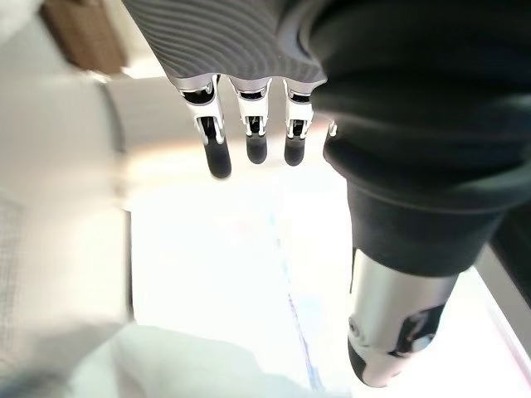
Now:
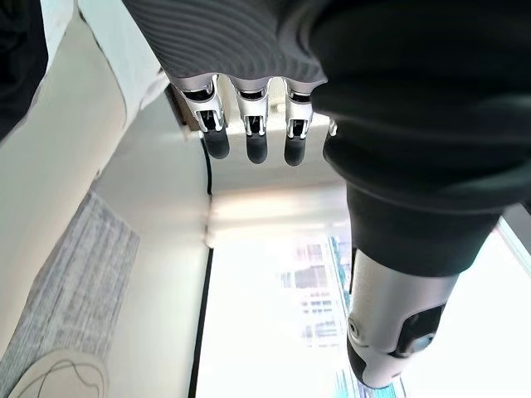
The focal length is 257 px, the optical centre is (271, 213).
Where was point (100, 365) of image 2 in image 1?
[5, 355]
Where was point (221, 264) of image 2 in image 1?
[146, 230]
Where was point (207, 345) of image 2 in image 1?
[140, 312]
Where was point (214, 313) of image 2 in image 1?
[144, 280]
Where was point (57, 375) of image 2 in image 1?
out of view
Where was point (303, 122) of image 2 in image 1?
on the gripper
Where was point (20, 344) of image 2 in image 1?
out of view
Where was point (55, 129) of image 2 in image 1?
out of view
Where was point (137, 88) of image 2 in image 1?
out of view
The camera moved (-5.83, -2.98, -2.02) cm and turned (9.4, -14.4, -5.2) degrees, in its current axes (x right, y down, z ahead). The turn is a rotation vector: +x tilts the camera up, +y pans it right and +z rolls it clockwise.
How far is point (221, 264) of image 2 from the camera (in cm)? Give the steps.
Same point in image 1: (146, 230)
Lens distortion: small
Without the rotation = (146, 230) rotated by (-9.4, 14.4, 5.2) degrees = (214, 262)
Parallax in x = 214 − 221 = -7 px, too small to triangulate
Depth ≈ 238.0 cm
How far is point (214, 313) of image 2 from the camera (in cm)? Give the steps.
Same point in image 1: (144, 280)
Lens distortion: small
Without the rotation = (144, 280) rotated by (-9.4, 14.4, 5.2) degrees = (206, 310)
Parallax in x = 206 − 214 = -8 px, too small to triangulate
Depth ≈ 211.3 cm
